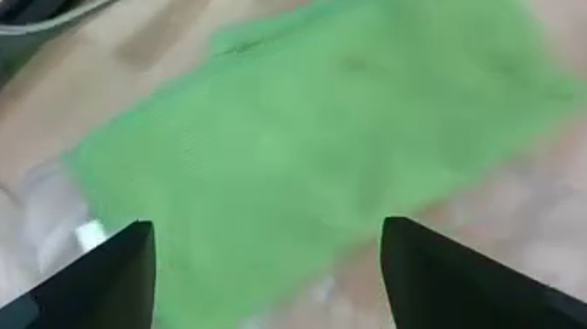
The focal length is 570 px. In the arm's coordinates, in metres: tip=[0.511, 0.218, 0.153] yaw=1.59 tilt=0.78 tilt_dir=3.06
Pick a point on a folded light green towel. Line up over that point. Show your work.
Folded light green towel: at (332, 132)
Where the gripper would land: (208, 327)
Gap right in the picture ≈ 0.058 m
Gap up in the picture ≈ 0.088 m
Picture right, in the arm's axes = (cos(yaw), sin(yaw)) = (cos(1.59), sin(1.59)) = (-0.019, 1.000)
Picture up, in the arm's axes = (-sin(yaw), cos(yaw)) = (-1.000, -0.019)
Move = gap right · picture right + gap up · picture up = 0.058 · (-0.019, 1.000) + 0.088 · (-1.000, -0.019) = (-0.089, 0.056) m
Goal = tip + move = (0.511, 0.218) + (-0.089, 0.056) = (0.422, 0.274) m
Length of the move = √((-0.089)² + 0.056²) = 0.105 m
Lined up to begin with (within 0.02 m)? 0.105 ≥ 0.02, so no
